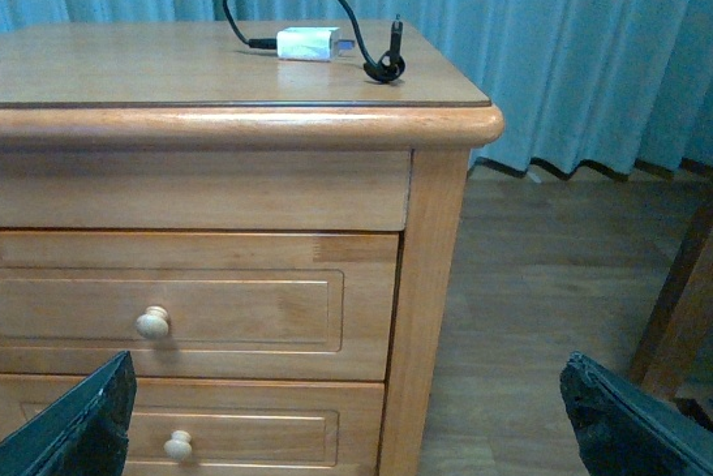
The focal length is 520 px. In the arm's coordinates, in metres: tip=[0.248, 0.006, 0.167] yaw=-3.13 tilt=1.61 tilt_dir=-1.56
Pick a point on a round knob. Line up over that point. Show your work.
Round knob: pixel (154, 321)
Spot straight below the gripper: below the picture
Gap right in the picture ≈ -0.125 m
Gap up in the picture ≈ 0.254 m
Picture right, in the arm's axes = (cos(yaw), sin(yaw)) = (cos(-3.13), sin(-3.13)) = (-1.000, -0.012)
Picture up, in the arm's axes = (-sin(yaw), cos(yaw)) = (0.012, -1.000)
Move = gap right * picture right + gap up * picture up = -0.125 * (-1.000, -0.012) + 0.254 * (0.012, -1.000) = (0.128, -0.253) m
Target = tip + move = (0.248, 0.006) + (0.128, -0.253) = (0.376, -0.247) m
Distance to move = sqrt(0.128^2 + (-0.253)^2) = 0.284 m
Lined up already (within 0.02 m)? 0.284 >= 0.02, so no
